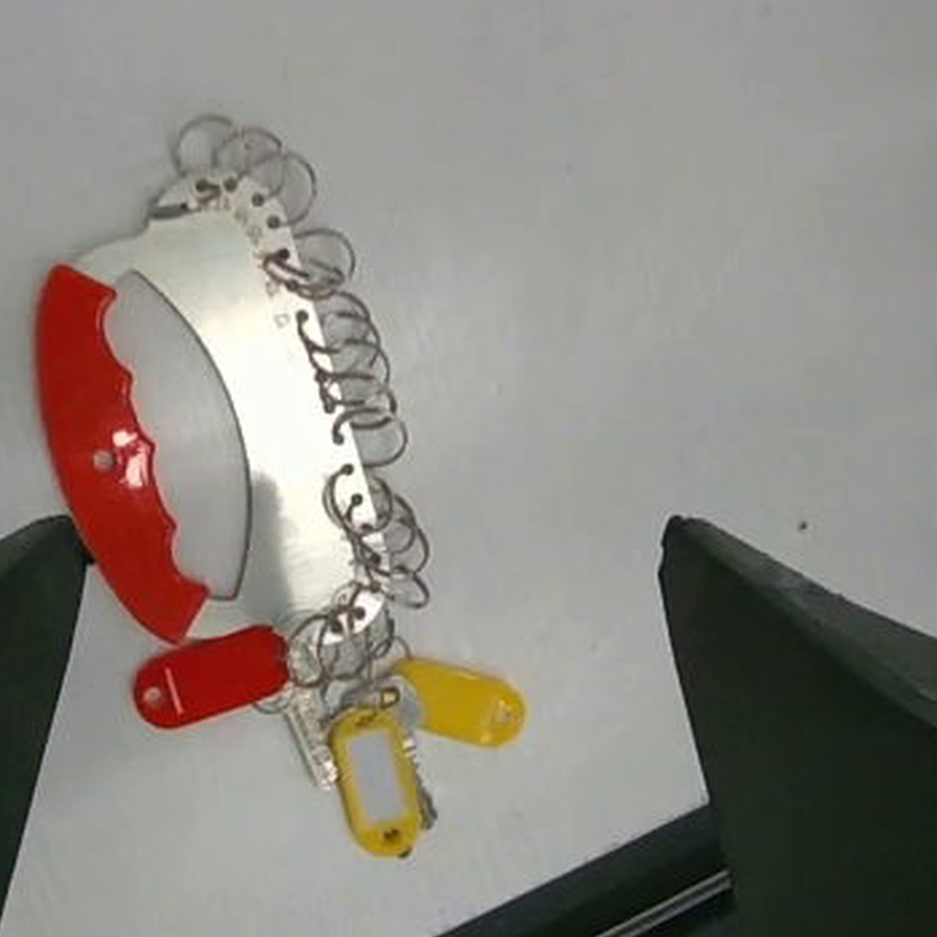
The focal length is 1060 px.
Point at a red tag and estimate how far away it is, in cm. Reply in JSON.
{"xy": [202, 680], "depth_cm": 31.7}
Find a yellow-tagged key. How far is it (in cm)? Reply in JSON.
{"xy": [465, 707], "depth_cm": 34.0}
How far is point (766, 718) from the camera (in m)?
0.110
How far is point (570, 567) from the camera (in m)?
0.353
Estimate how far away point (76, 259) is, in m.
0.312
